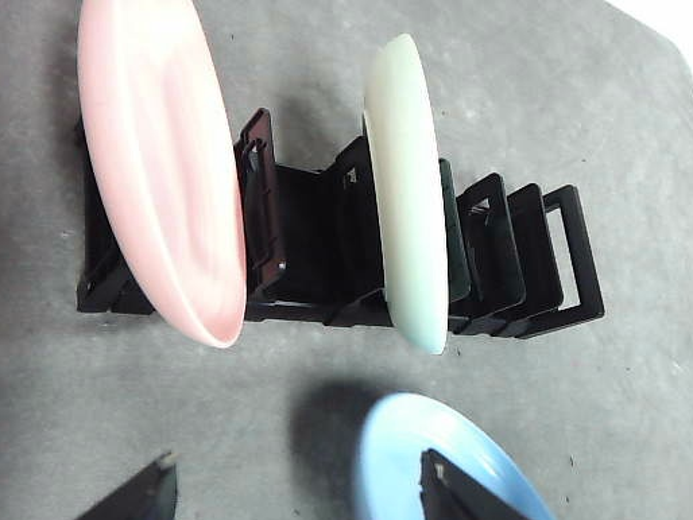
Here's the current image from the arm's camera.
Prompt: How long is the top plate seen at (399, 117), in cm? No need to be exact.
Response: It's about 18 cm long.

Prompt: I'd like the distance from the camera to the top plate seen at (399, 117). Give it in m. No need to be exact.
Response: 0.32 m, roughly.

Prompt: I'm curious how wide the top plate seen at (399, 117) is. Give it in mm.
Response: Looks like 33 mm.

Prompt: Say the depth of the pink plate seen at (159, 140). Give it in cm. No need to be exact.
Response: That's 30 cm.

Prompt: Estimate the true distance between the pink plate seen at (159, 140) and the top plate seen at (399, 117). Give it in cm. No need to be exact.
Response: My estimate is 12 cm.

